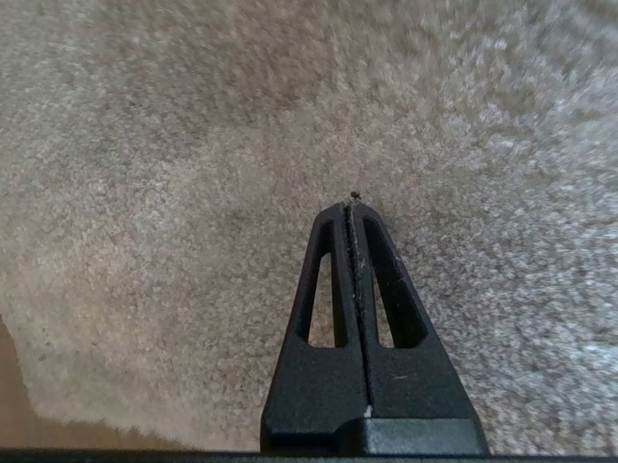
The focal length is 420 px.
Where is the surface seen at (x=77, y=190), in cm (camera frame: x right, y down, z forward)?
(-10.4, -1.8, 18.7)

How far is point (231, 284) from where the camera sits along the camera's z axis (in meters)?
0.148

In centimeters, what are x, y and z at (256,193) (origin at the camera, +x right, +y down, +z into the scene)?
(-1.7, -1.2, 13.7)

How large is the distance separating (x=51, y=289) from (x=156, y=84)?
0.127 metres

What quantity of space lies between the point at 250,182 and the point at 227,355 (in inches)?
2.58

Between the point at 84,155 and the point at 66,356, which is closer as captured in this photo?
the point at 84,155

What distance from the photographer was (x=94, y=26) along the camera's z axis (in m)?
0.163

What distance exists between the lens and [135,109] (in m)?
0.159

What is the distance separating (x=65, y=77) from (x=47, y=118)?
2.4 cm

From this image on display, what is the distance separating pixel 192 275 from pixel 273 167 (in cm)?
5.5

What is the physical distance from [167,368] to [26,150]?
0.130 m

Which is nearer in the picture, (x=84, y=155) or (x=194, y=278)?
(x=194, y=278)

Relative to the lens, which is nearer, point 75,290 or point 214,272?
point 214,272

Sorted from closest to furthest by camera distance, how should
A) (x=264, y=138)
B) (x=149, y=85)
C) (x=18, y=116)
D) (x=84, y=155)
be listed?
(x=264, y=138) < (x=149, y=85) < (x=84, y=155) < (x=18, y=116)

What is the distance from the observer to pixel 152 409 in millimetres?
185

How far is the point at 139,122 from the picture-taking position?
0.521ft

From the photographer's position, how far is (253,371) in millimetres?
149

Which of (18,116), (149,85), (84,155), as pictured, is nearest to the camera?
(149,85)

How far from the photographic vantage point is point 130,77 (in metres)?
0.158

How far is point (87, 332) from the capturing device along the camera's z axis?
0.202m

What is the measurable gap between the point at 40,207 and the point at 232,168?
0.410 ft

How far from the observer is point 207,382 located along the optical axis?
16.2 cm

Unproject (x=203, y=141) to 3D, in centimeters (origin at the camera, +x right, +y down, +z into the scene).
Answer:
(-3.7, -3.1, 14.4)
